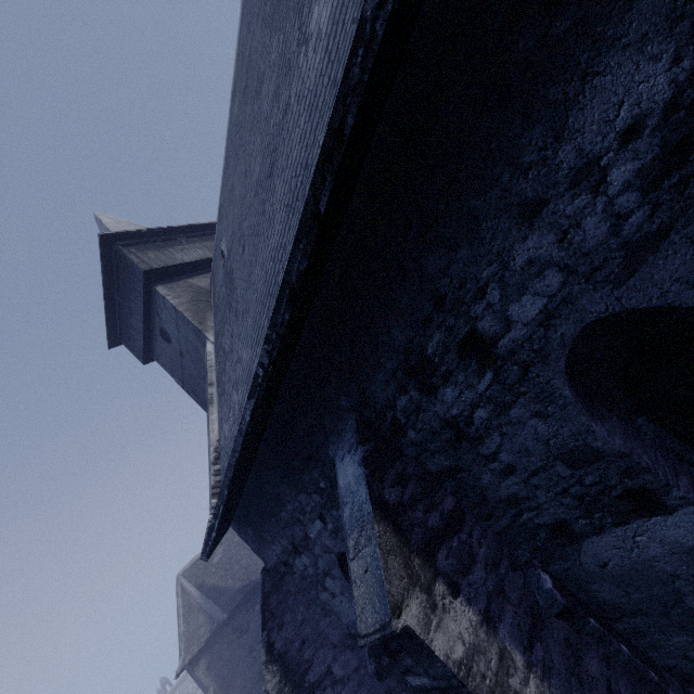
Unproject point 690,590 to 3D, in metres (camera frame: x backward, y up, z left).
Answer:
(-2.40, -1.68, -2.37)

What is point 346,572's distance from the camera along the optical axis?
16.7 feet

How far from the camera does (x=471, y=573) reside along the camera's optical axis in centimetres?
282

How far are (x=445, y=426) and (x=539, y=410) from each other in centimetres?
78

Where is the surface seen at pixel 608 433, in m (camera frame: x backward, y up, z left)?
(-2.39, -0.59, -1.80)

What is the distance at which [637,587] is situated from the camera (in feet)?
8.54

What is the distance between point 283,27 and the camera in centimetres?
400

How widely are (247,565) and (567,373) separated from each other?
2843 centimetres

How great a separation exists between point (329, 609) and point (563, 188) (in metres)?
6.66

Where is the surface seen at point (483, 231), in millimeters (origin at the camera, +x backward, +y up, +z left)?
(-2262, 753, -887)

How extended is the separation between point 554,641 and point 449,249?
10.1ft

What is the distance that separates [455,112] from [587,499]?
281 centimetres

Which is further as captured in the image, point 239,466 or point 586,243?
point 239,466

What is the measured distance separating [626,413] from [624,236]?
54.3 inches

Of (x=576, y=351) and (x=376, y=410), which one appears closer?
(x=576, y=351)

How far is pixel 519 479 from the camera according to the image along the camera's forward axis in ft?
9.23

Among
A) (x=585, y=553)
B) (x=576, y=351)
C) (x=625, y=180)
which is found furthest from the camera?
(x=585, y=553)

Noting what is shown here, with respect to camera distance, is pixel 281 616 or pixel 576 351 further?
pixel 281 616

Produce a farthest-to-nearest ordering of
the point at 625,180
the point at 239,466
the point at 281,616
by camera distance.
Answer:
the point at 281,616
the point at 239,466
the point at 625,180

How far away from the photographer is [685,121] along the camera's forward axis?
1.61 m

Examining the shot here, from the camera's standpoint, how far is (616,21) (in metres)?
1.61

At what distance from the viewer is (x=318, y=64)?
2.88 meters

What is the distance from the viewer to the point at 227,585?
2361 cm
